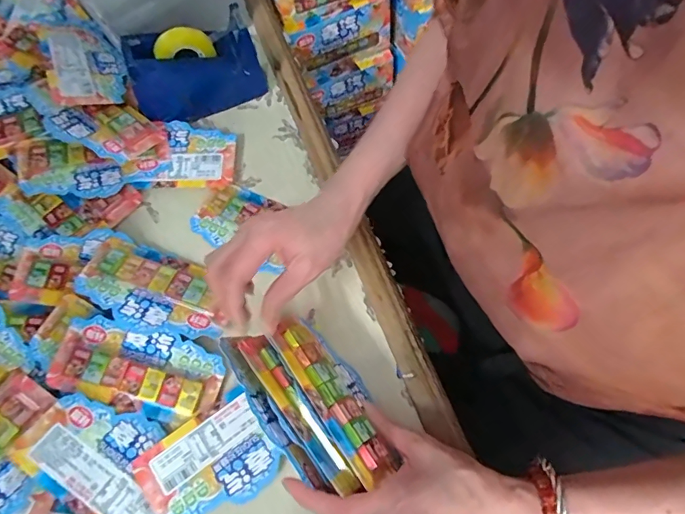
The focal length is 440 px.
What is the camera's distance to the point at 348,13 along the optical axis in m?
0.586

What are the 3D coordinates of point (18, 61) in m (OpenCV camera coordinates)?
(-0.375, -0.226, 0.513)

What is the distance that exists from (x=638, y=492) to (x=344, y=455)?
0.186 m

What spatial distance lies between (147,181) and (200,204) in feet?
0.202

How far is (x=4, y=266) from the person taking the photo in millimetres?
425

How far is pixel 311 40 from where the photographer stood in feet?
1.958

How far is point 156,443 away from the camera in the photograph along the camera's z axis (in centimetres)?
37.1

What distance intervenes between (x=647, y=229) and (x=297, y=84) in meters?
0.390

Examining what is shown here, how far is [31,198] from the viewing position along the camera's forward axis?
0.440 m

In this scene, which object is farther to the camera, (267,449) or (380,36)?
(380,36)

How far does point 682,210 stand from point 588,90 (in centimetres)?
6.2

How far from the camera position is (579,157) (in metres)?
0.190

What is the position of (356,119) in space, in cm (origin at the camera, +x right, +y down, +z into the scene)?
(2.3, -22.9, 74.1)

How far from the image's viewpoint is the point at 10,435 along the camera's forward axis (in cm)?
35.9

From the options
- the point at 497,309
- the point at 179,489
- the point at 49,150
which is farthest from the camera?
the point at 49,150

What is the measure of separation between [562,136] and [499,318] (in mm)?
126

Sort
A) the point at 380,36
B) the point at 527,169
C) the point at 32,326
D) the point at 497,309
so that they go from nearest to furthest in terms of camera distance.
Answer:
the point at 527,169, the point at 497,309, the point at 32,326, the point at 380,36

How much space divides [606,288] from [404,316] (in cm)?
19.6

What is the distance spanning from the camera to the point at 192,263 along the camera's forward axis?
0.434m

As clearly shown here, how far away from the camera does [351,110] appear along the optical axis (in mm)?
724

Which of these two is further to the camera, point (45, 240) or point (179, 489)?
point (45, 240)

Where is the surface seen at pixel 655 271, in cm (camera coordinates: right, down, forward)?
(13.8, 0.7, 19.6)

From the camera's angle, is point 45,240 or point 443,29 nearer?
point 443,29
